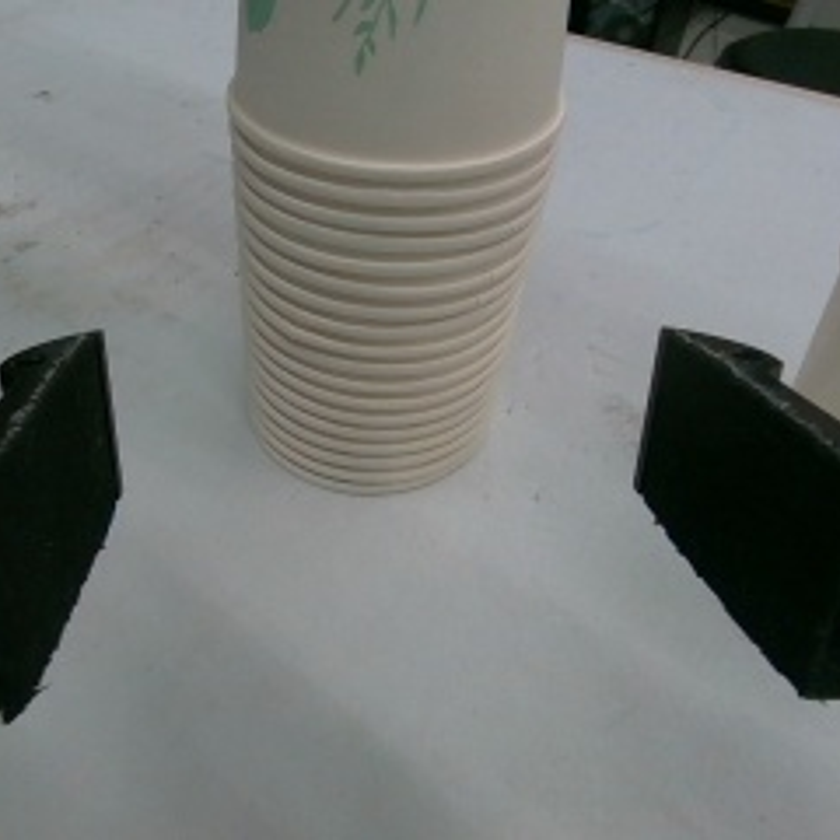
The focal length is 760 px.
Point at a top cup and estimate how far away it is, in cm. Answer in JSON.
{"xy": [414, 82], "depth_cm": 13.2}
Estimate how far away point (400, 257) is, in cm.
15.5
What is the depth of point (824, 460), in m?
0.076
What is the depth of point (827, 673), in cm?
7.7
